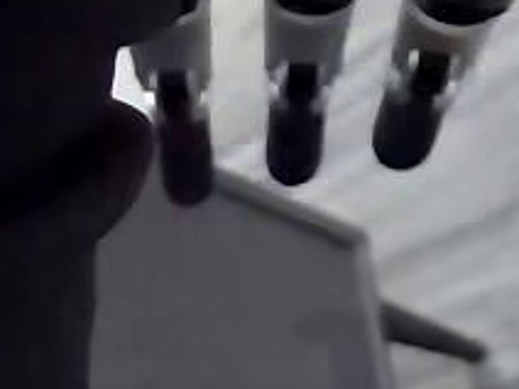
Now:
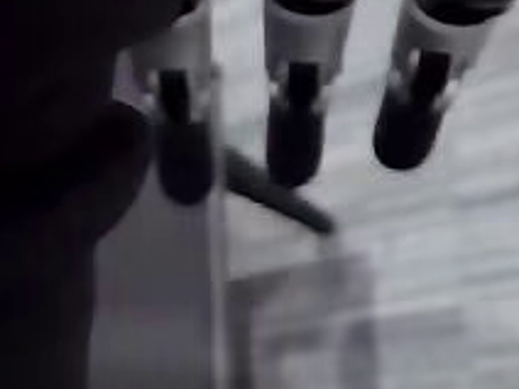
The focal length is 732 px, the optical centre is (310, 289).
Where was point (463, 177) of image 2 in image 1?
out of view
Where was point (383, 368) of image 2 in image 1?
out of view
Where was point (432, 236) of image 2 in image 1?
out of view
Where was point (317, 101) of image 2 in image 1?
on the gripper
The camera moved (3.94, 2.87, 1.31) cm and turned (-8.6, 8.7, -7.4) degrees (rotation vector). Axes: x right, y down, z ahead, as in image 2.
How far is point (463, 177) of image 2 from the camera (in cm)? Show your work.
In image 1: out of view, so can't triangulate
Depth by eye ≈ 65.4 cm
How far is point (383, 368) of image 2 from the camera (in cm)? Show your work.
In image 1: out of view, so can't triangulate
Depth by eye ≈ 67.1 cm
